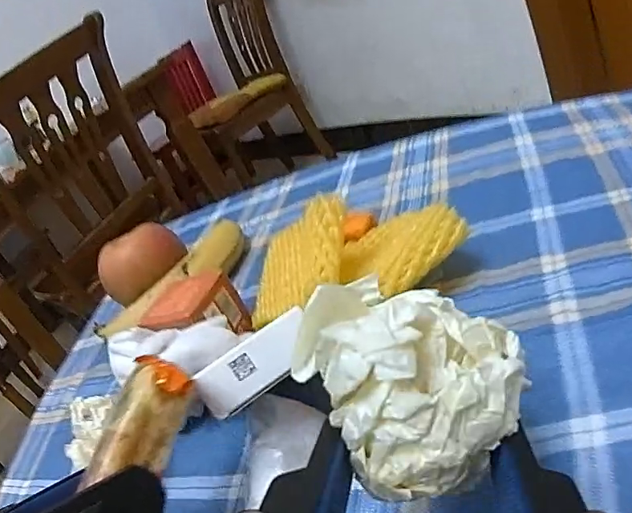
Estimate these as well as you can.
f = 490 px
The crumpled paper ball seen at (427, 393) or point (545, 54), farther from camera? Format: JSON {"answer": "point (545, 54)"}
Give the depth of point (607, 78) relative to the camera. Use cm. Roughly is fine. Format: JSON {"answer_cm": 131}
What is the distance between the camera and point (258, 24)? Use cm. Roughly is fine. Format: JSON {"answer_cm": 171}
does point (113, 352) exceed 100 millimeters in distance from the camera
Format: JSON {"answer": true}
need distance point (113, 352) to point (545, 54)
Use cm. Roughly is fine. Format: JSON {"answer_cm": 135}
